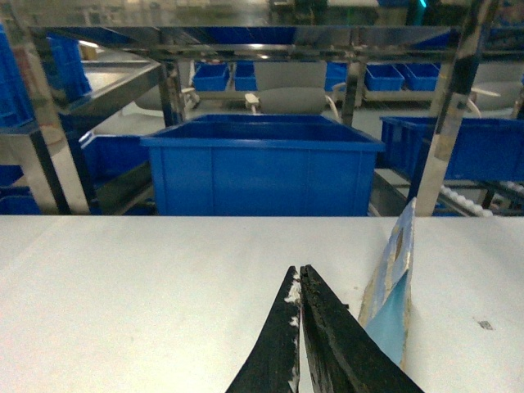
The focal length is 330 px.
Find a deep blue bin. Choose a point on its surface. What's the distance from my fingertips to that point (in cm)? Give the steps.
Where the fingertips would meet: pixel (300, 278), depth ≈ 10.0 cm
Deep blue bin: pixel (230, 167), depth ≈ 65.3 cm
Forward = object depth - fingertip depth = 65.3 - 10.0 = 55.3 cm
Right of the fingertips ≈ -8.8 cm
Down from the fingertips ≈ -9.4 cm
Total distance = √(forward² + right² + down²) = √(55.3² + (-8.8)² + (-9.4)²) = 56.8 cm
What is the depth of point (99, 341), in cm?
39.4
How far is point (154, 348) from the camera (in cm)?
38.8
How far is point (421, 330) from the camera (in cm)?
40.7
